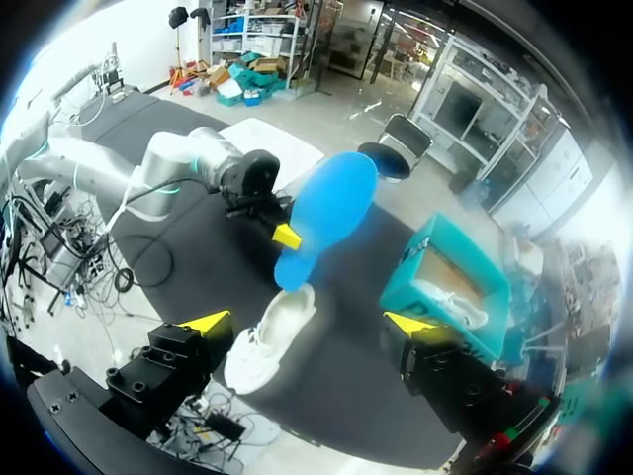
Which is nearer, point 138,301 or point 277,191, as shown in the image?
point 277,191

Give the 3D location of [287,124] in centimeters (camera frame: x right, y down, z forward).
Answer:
(-27.9, -141.5, 227.1)

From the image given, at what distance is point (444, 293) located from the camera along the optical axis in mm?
463

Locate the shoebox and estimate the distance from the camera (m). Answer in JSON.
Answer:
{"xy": [435, 287], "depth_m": 0.491}

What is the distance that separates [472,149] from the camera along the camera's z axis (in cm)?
180.8

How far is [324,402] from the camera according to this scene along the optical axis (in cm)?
37.8

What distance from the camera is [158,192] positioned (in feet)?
1.000

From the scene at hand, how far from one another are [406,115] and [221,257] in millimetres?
4115

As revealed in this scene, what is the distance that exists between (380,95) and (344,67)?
1510mm

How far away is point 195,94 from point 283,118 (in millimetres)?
1910

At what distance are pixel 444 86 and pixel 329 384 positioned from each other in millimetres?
2966

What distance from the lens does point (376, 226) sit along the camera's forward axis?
65.6cm

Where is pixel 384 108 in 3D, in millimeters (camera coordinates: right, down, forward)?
(1366, -2426, 3124)

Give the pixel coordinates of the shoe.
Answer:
(269, 337)

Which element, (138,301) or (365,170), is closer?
(365,170)

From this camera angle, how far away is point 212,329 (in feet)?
0.271

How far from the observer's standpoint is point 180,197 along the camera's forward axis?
0.592m

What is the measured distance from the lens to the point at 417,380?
0.063 m

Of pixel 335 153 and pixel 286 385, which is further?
pixel 335 153
